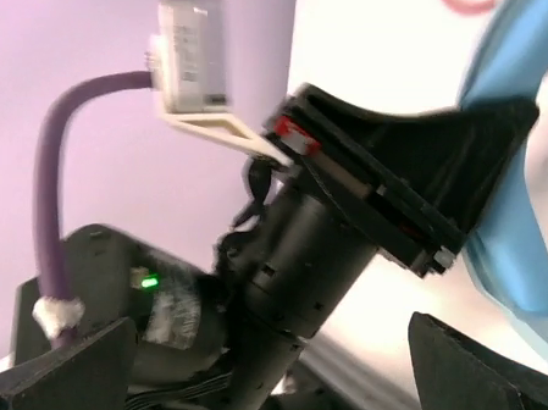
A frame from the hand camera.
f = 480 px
Q: From the tips of the fingers, how far forward along the approach axis is the blue headphones?
A: approximately 11.8 cm
Q: Looking at the image, is the blue headphones situated on the gripper's left or right?
A: right
